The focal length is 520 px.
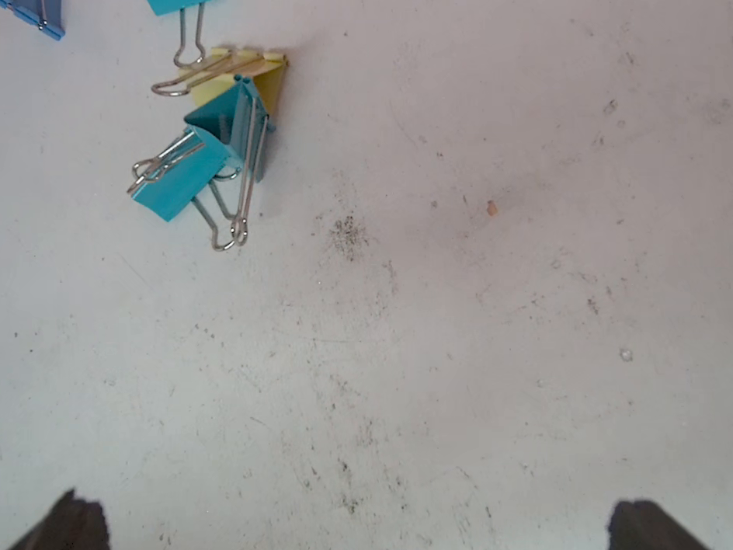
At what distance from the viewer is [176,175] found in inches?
10.69

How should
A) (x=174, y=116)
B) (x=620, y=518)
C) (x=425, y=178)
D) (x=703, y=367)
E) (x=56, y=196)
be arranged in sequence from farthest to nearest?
(x=56, y=196) > (x=174, y=116) > (x=425, y=178) > (x=703, y=367) > (x=620, y=518)

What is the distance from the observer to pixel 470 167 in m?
0.241

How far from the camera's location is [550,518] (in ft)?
0.698

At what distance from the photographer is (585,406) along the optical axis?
0.213 m

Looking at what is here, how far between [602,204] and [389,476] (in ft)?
0.470

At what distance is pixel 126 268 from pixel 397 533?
0.647 feet

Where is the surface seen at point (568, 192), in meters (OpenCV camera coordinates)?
(0.088, -0.034, 0.225)

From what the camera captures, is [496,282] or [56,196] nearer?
[496,282]

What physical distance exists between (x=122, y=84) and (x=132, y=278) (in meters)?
0.118

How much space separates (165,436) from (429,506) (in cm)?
14.0

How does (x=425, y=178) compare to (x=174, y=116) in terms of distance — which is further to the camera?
(x=174, y=116)

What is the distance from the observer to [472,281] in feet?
0.768

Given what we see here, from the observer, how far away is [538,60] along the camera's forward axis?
0.236 meters

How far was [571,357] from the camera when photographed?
21.7cm

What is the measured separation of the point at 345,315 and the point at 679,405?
141 millimetres

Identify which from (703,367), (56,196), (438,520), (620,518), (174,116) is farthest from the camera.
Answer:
(56,196)

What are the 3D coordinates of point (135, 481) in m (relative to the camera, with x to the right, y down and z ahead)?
(-0.119, 0.098, 0.279)

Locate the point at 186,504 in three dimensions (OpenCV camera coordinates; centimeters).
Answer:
(-8.9, 10.5, 26.7)

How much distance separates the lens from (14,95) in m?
0.355

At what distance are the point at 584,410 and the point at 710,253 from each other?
0.076 metres

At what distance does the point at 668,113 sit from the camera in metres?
0.215

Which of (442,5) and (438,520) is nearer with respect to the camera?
(438,520)
